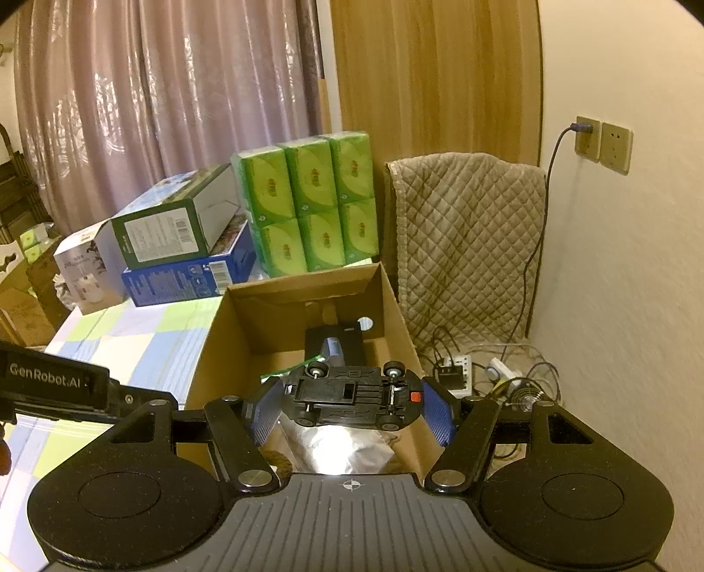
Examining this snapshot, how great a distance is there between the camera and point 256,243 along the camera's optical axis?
0.613 meters

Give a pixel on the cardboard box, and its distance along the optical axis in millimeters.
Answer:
(211, 348), 348 millimeters

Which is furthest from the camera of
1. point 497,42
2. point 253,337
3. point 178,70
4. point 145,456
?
point 178,70

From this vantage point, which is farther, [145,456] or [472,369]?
[472,369]

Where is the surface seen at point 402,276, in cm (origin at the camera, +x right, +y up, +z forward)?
(12.2, 6.7, 77.2)

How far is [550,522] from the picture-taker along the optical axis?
0.131ft

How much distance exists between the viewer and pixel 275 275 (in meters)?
0.637

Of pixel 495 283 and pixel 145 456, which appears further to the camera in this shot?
pixel 495 283

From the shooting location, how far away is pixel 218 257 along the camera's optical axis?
1.947 feet

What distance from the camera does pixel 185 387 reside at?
45.5cm

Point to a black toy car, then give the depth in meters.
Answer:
(352,398), 0.133 meters

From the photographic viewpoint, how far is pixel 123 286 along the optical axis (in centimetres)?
67.7

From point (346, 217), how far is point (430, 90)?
35.1cm

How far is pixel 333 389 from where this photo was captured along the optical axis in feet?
0.447

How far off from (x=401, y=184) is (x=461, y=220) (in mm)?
173

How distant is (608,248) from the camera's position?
52.2 centimetres

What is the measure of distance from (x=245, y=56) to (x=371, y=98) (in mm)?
994

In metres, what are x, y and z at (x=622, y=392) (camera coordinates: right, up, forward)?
(0.573, -0.184, 0.502)

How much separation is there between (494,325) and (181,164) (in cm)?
153.7
